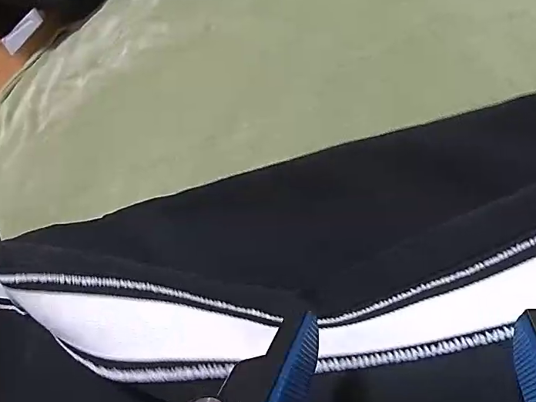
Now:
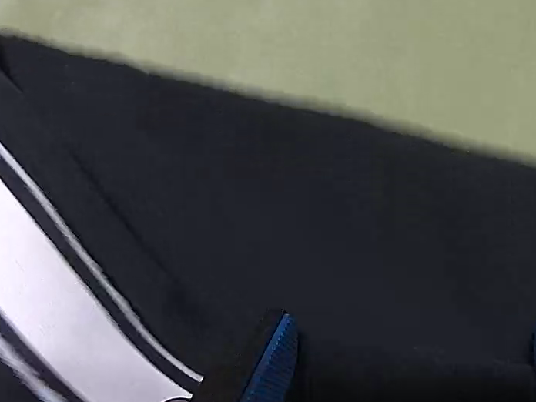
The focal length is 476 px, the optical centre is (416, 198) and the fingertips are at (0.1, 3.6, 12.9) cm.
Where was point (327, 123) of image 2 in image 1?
[328, 155]
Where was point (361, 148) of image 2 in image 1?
[355, 154]
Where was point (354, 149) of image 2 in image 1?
[353, 156]
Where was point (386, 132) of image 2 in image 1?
[369, 139]
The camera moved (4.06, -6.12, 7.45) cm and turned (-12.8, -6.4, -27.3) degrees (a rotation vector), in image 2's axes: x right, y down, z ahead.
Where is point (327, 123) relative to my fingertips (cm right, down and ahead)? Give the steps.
Match in image 1: (328, 155)
Lens distortion: small
Without the rotation = (328, 155) rotated by (12.8, 6.4, 27.3) degrees = (433, 24)
Shift in x = 433 - 327 = 106 px
Pixels from centre = 433 - 416 = 17 px
Depth = (focal length · move right - pixels from centre · move ahead) / shift = (476 · 4.06 - 17 · 7.45) / 106 = (1932.56 - 126.65) / 106 = 1805.91 / 106 = 17.0 cm
Right of the camera = (x - centre x) · depth / focal length = (327 - 416) · 17.0 / 476 = -3.2 cm
Down from the camera = (y - centre y) · depth / focal length = (123 - 198) · 17.0 / 476 = -2.7 cm
Offset = (right, down, depth) - fingertips = (-3.2, -2.7, 17.0) - (0.1, 3.6, 12.9) = (-3.3, -6.3, 4.1) cm
Would the fingertips close on that exact spot? no
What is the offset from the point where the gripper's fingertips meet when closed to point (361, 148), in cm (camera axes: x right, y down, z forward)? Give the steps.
Match in image 1: (355, 154)
Lens distortion: small
Without the rotation = (355, 154) rotated by (12.8, 6.4, 27.3) degrees = (459, 35)
Shift in y = 35 - 148 = -113 px
Pixels from centre = 35 - 198 = -163 px
Depth = (focal length · move down - pixels from centre · move ahead) / shift = (476 · (-6.12) - (-163) · 7.45) / (-113) = (-2913.12 - (-1214.35)) / (-113) = -1698.77 / (-113) = 15.0 cm
Right of the camera = (x - centre x) · depth / focal length = (361 - 416) · 15.0 / 476 = -1.7 cm
Down from the camera = (y - centre y) · depth / focal length = (148 - 198) · 15.0 / 476 = -1.6 cm
Offset = (right, down, depth) - fingertips = (-1.7, -1.6, 15.0) - (0.1, 3.6, 12.9) = (-1.8, -5.2, 2.1) cm
Would the fingertips close on that exact spot? no
